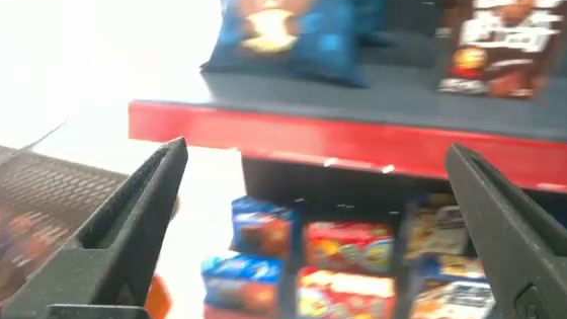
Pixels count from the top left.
**Which is closer: the spot at pixel (375, 222), the spot at pixel (337, 115)?**
spot at pixel (337, 115)

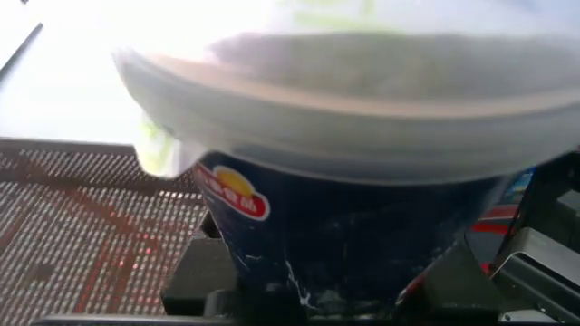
**Which is closer: the spot at pixel (157, 196), the spot at pixel (71, 307)?**
spot at pixel (71, 307)

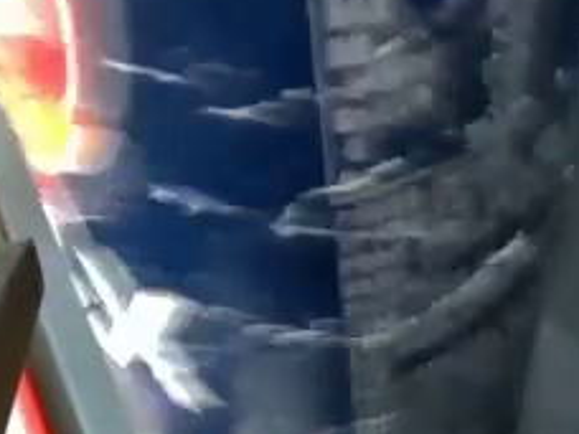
**Which is closer: the spot at pixel (105, 430), the spot at pixel (143, 303)?**
spot at pixel (143, 303)

